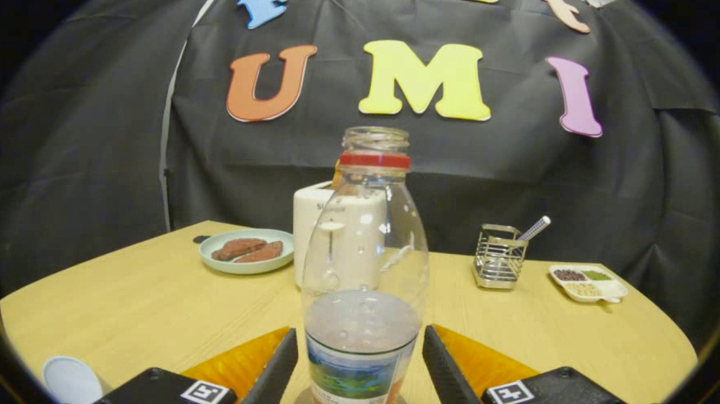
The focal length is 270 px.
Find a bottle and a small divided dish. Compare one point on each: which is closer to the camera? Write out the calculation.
Bottle: pixel (364, 271), depth ≈ 10.5 cm
Small divided dish: pixel (574, 277), depth ≈ 37.6 cm
Compare the depths: 10.5 < 37.6
Answer: bottle
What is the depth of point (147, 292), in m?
0.312
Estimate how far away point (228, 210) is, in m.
0.793
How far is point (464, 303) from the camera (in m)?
0.336
